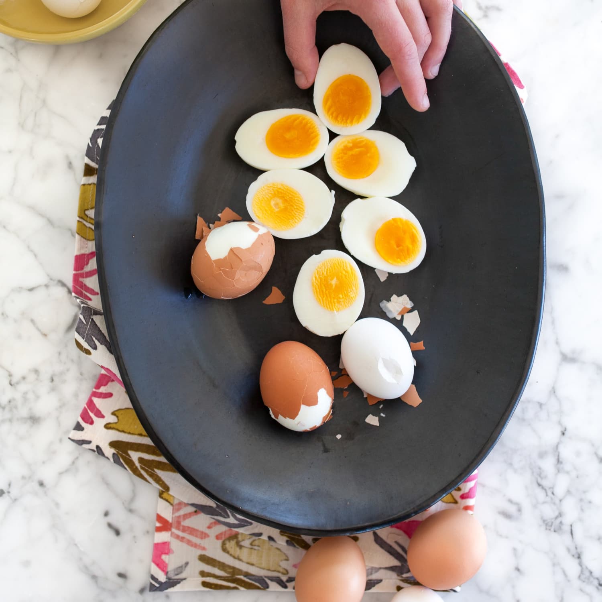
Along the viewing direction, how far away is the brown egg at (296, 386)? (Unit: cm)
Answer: 43.5 cm.
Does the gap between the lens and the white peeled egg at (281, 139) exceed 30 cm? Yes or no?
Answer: Yes.
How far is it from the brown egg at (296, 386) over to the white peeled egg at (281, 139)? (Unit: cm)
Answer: 15.4 cm.
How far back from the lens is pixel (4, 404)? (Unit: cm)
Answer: 47.5 cm.
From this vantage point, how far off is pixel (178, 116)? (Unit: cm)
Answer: 45.9 cm.
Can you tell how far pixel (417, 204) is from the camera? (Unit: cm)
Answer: 48.4 cm.
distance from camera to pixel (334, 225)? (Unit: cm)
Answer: 48.0 cm.
